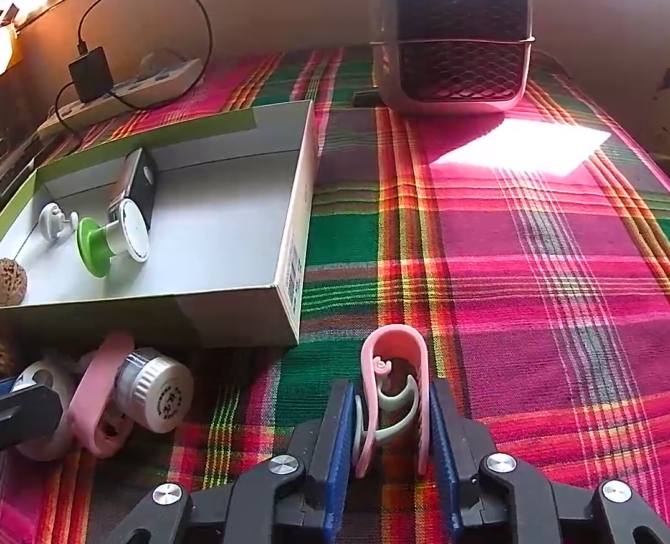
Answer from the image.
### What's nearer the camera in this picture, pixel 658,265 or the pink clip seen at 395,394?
pink clip seen at 395,394

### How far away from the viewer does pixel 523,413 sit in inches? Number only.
4.5

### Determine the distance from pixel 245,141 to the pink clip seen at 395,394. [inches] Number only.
7.3

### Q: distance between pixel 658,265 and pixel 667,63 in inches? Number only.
19.2

